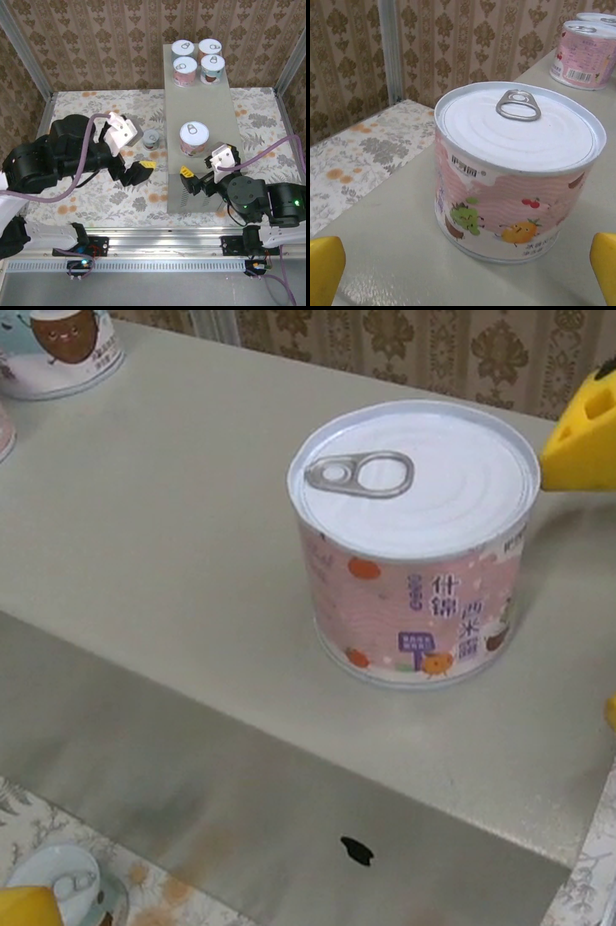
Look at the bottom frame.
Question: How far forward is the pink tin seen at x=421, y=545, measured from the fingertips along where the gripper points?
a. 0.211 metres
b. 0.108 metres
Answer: b. 0.108 metres

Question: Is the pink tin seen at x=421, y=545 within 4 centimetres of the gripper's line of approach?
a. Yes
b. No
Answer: a. Yes

